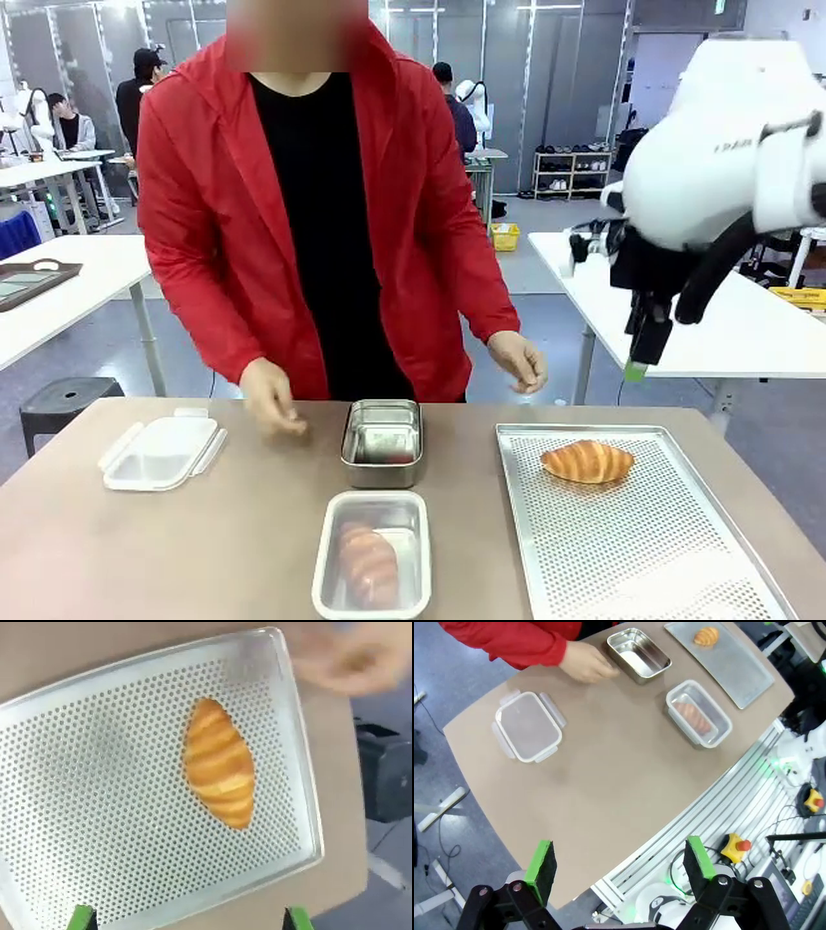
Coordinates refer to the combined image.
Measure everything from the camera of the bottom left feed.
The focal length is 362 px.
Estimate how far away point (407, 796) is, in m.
1.094
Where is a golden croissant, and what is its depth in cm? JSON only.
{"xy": [222, 763], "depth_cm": 35.6}
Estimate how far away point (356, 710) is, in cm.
145.1
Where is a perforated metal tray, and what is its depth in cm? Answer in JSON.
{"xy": [70, 810], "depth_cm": 37.9}
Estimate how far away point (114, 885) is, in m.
0.416
